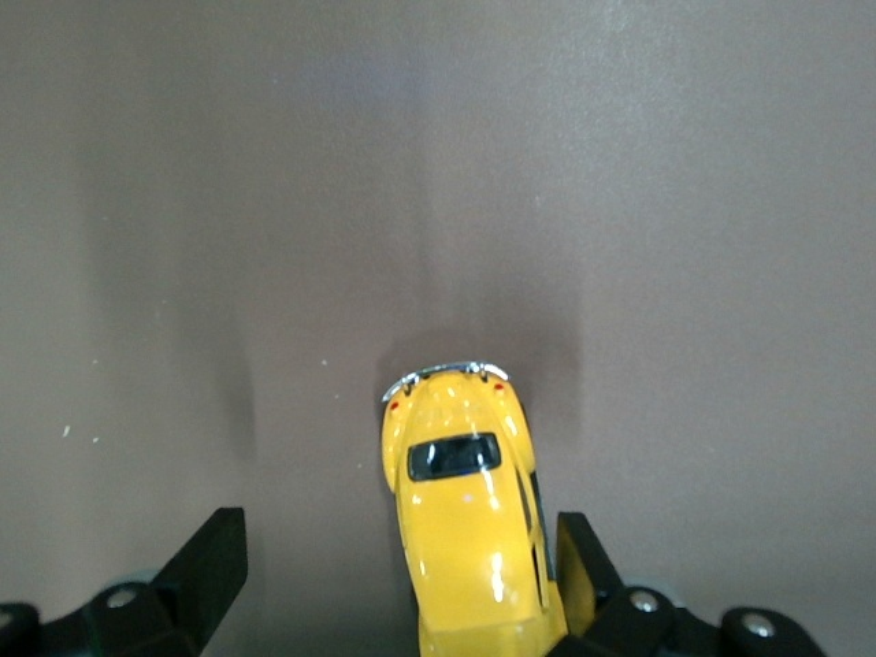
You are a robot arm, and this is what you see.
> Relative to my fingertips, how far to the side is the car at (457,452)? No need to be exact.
right 15 millimetres
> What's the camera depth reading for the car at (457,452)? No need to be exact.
150 millimetres
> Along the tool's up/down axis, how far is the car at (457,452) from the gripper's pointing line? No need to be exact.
up 27 millimetres
